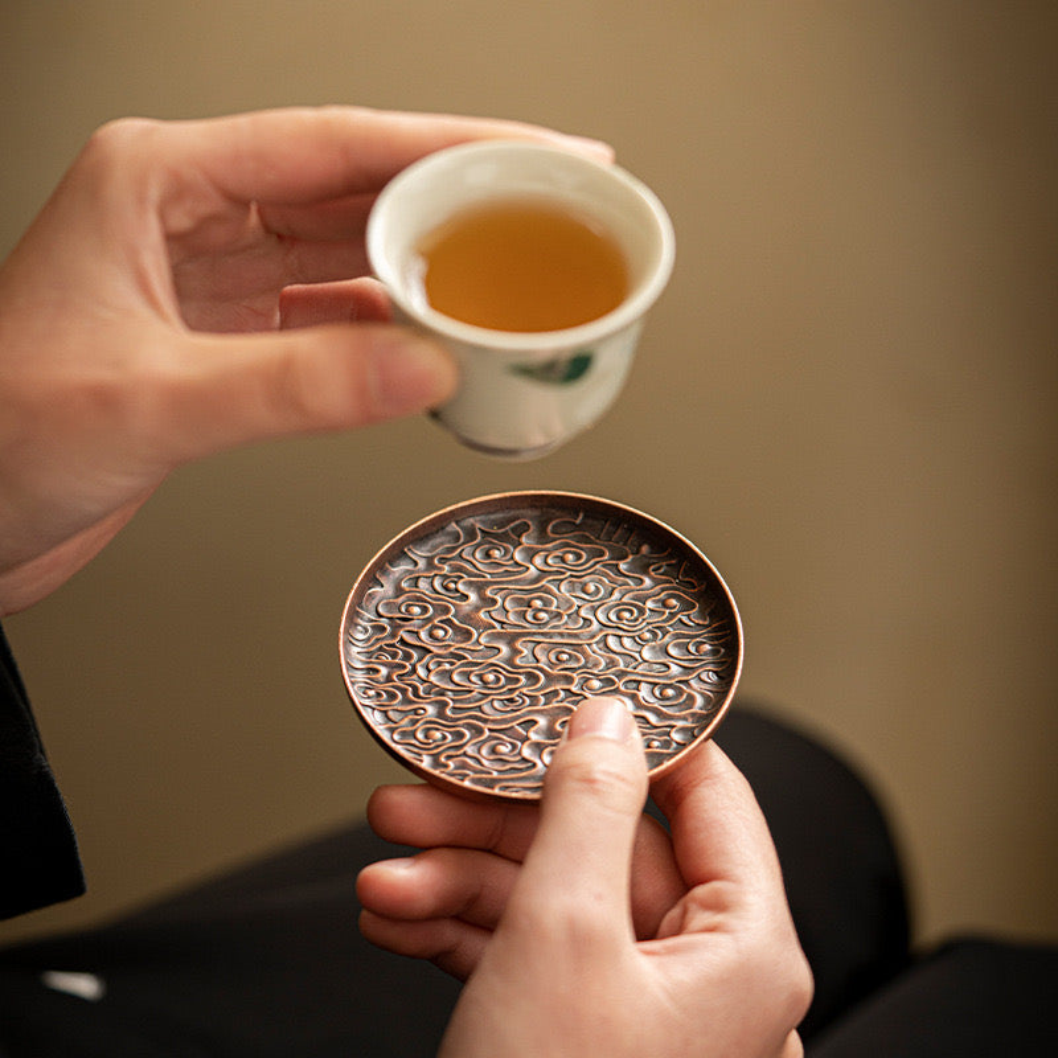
A grasp on the ceramic cup requires a jaw opening of about 6.2 cm.
The straight-line distance between the metal coaster located at 536,635 and the ceramic cup located at 529,363 is 9.6 cm.
Of the metal coaster located at 536,635 and the ceramic cup, the one nearer the lens is the ceramic cup.
